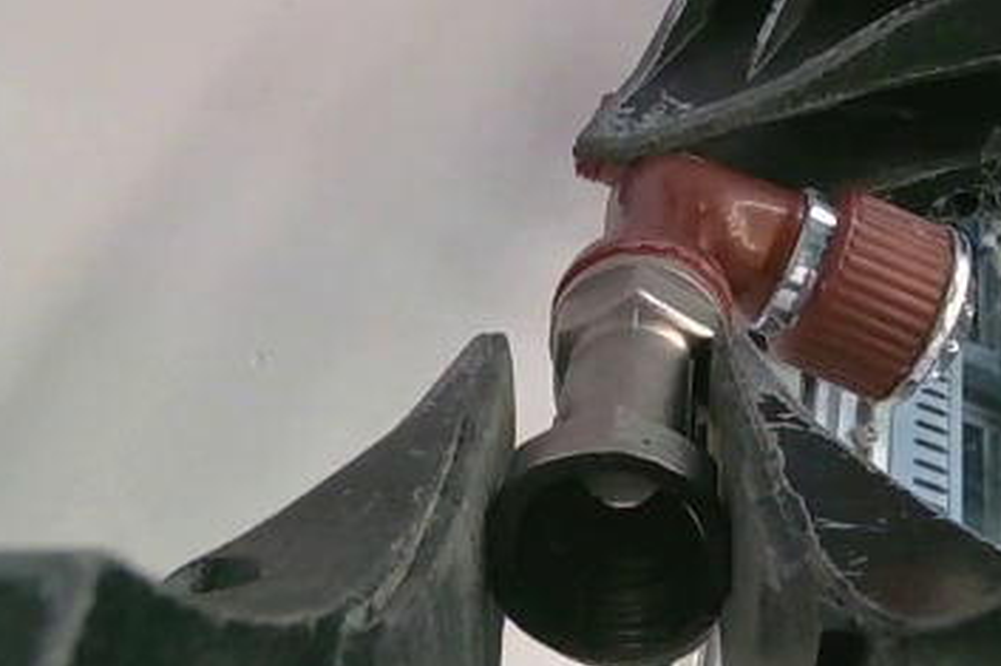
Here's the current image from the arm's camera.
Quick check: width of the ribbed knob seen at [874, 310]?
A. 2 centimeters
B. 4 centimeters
A. 2 centimeters
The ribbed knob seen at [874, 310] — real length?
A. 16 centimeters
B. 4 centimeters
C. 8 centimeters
B. 4 centimeters
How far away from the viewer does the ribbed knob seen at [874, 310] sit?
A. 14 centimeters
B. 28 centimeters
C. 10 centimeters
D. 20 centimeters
D. 20 centimeters
